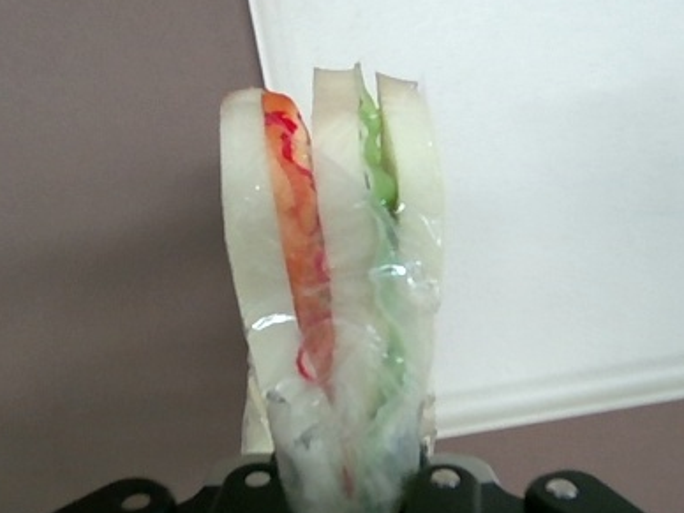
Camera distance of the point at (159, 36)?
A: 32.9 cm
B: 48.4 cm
A
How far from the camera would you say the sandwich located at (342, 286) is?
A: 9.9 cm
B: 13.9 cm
B
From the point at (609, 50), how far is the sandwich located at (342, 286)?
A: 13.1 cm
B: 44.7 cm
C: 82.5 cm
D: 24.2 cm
D
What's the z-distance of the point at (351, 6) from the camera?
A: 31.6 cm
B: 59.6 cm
A
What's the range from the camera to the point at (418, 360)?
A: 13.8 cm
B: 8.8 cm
A
